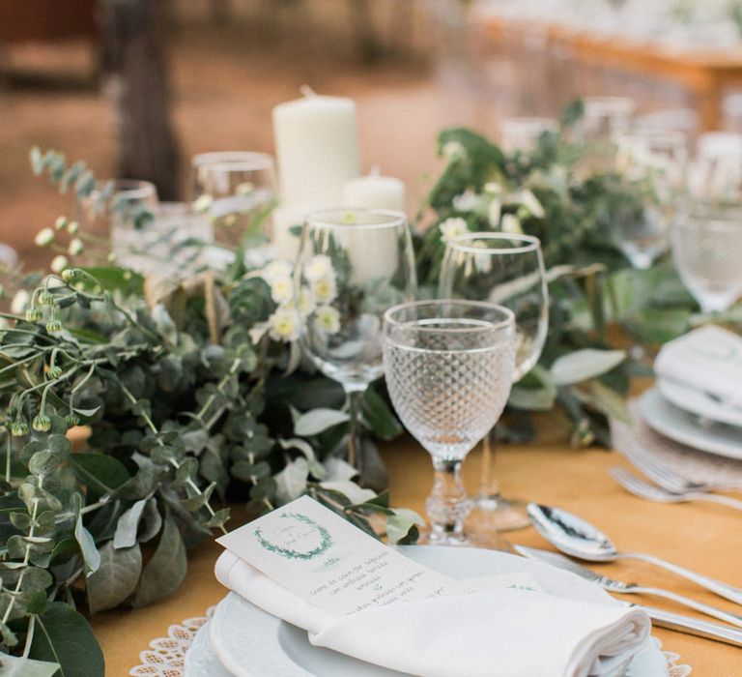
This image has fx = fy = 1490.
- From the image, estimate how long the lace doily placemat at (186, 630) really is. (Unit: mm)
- The length of the lace doily placemat at (186, 630) is about 326 millimetres.
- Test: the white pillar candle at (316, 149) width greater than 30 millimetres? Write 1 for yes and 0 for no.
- 1
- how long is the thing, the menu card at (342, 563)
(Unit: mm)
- The length of the menu card at (342, 563) is about 190 millimetres.
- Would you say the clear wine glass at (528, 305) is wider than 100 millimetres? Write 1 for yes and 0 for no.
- 0
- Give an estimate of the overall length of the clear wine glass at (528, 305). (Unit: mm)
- From one end to the other, the clear wine glass at (528, 305) is roughly 210 millimetres.
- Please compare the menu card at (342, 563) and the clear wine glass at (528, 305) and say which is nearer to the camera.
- Between the menu card at (342, 563) and the clear wine glass at (528, 305), the one closer to the camera is the menu card.
